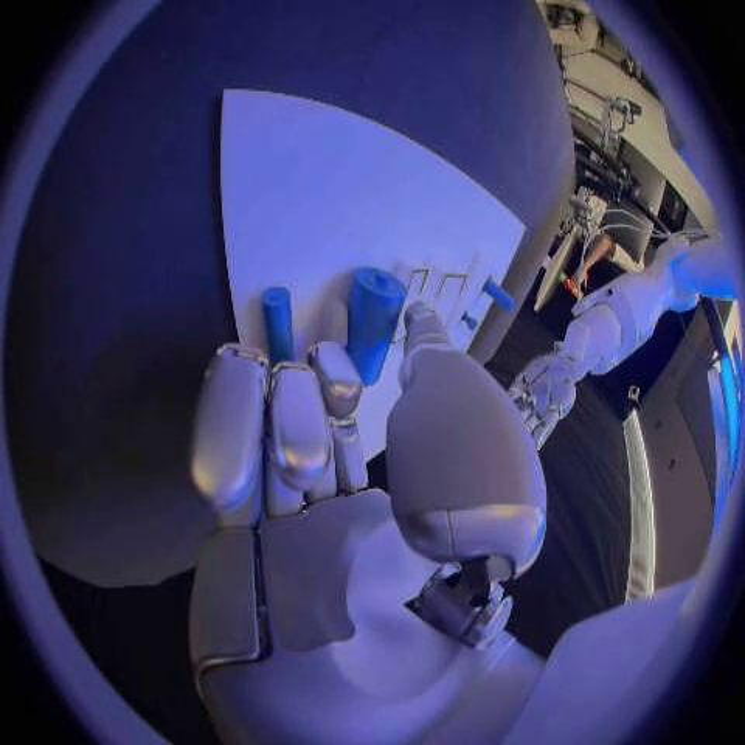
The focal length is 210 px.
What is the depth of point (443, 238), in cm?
15.2
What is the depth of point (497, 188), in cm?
15.7
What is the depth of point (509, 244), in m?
0.240
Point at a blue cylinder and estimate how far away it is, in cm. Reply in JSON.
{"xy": [376, 295], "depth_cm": 11.1}
